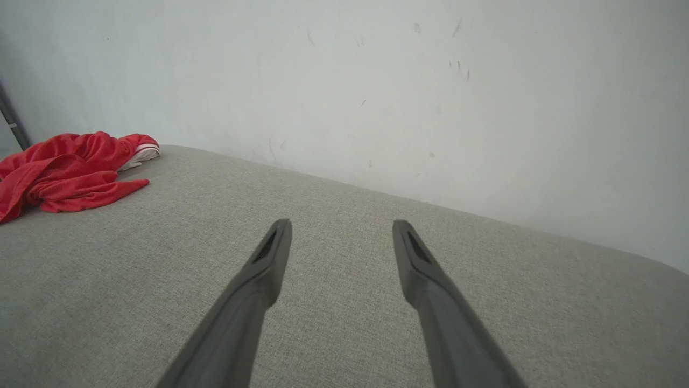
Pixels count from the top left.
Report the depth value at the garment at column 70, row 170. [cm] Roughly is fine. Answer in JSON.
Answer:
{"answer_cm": 37}
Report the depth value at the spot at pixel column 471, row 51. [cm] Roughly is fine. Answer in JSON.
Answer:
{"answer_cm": 42}
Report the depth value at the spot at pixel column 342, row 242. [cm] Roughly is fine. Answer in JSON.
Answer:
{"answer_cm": 33}
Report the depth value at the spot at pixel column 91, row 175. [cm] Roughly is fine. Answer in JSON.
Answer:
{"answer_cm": 37}
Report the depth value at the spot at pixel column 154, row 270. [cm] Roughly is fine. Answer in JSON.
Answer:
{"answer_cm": 27}
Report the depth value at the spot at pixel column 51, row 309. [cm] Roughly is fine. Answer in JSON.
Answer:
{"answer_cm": 24}
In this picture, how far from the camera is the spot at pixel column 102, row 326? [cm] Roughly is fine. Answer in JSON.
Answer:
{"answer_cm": 23}
